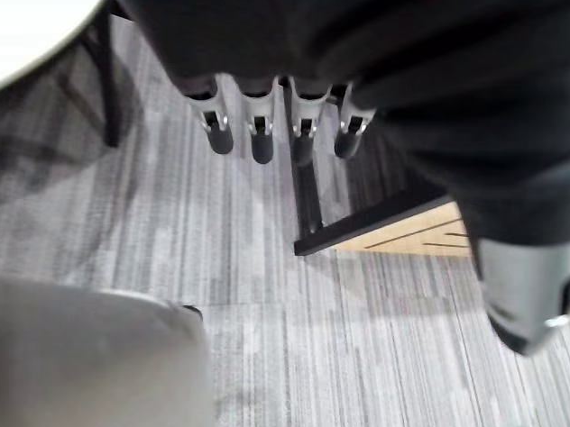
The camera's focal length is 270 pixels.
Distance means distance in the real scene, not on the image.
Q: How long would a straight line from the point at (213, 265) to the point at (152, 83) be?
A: around 41.2 cm
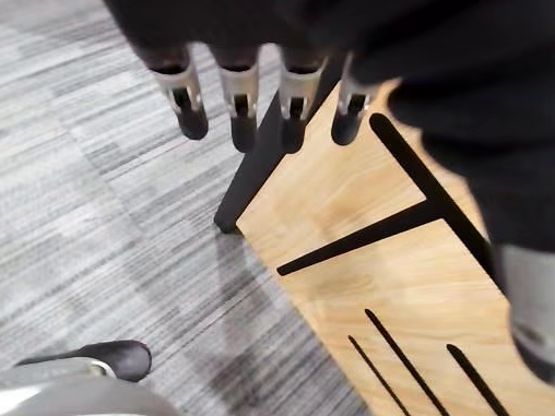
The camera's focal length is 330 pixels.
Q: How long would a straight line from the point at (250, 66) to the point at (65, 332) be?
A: around 53.5 cm
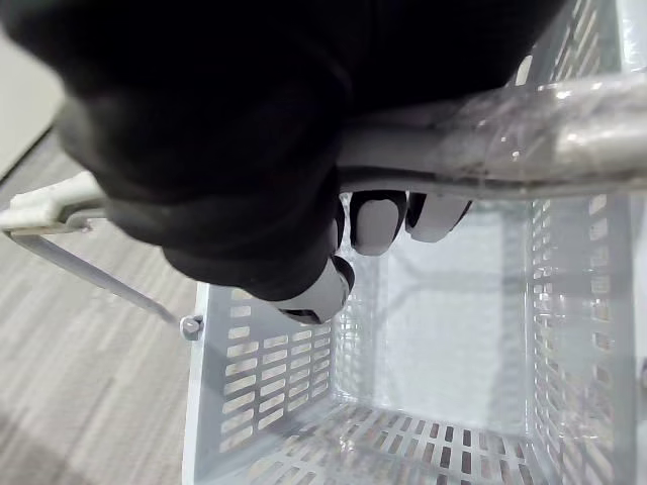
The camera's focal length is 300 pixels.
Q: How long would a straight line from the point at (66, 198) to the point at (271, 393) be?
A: around 22.8 cm
